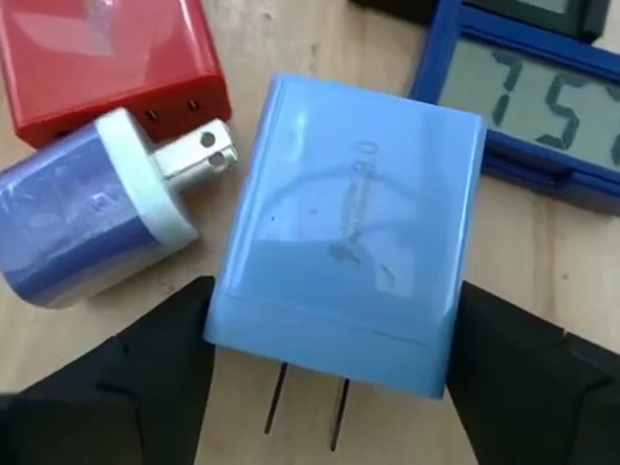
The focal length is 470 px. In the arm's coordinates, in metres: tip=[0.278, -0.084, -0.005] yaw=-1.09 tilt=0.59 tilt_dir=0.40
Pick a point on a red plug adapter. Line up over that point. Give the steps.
Red plug adapter: pixel (103, 35)
Going straight down, the gripper lands at: (319, 290)
Offset right in the image ≈ -0.051 m
Offset up in the image ≈ 0.055 m
Image right, in the arm's axes = (cos(yaw), sin(yaw)) = (cos(-1.09), sin(-1.09)) = (0.462, -0.887)
Image up, in the arm's axes = (-sin(yaw), cos(yaw)) = (0.887, 0.462)
Move = offset right * image right + offset up * image up = -0.051 * (0.462, -0.887) + 0.055 * (0.887, 0.462) = (0.025, 0.071) m
Goal = tip + move = (0.278, -0.084) + (0.025, 0.071) = (0.303, -0.013) m
Length of the move = sqrt(0.025^2 + 0.071^2) = 0.075 m
Lined up to begin with (within 0.02 m)? 0.075 >= 0.02, so no
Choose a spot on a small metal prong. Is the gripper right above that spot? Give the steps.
Small metal prong: pixel (274, 406)
Going straight down, the gripper lands at: (319, 290)
Offset right in the image ≈ -0.010 m
Offset up in the image ≈ -0.026 m
Image right, in the arm's axes = (cos(yaw), sin(yaw)) = (cos(-1.09), sin(-1.09)) = (0.462, -0.887)
Image up, in the arm's axes = (-sin(yaw), cos(yaw)) = (0.887, 0.462)
Move = offset right * image right + offset up * image up = -0.010 * (0.462, -0.887) + (-0.026) * (0.887, 0.462) = (-0.028, -0.003) m
Goal = tip + move = (0.278, -0.084) + (-0.028, -0.003) = (0.250, -0.087) m
Length of the move = sqrt((-0.028)^2 + (-0.003)^2) = 0.028 m
Lined up (within 0.02 m)? 0.028 >= 0.02, so no
